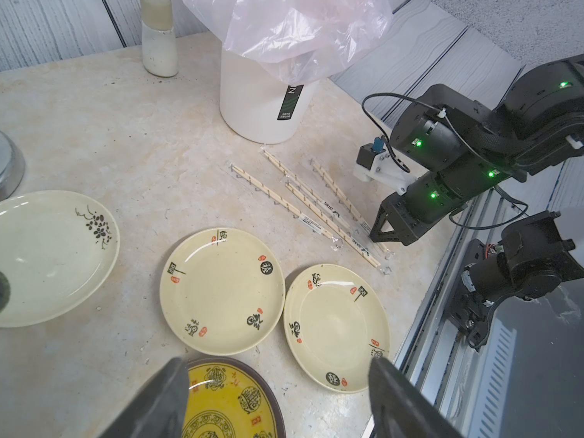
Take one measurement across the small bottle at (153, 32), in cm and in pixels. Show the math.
Real size ~ 5.4 cm
Edges: (141, 33), (174, 32)
Apparent size = sqrt((174 - 141)**2 + (33 - 32)**2) = 33 px
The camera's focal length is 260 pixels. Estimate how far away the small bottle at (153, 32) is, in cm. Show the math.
Depth = focal length * real size / apparent size = 260 * 5.4 / 33 = 42.5 cm
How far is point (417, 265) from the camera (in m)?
0.442
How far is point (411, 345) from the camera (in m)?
0.370
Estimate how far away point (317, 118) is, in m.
0.570
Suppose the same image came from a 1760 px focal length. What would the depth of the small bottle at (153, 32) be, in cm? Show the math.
Depth = focal length * real size / apparent size = 1760 * 5.4 / 33 = 288.0 cm
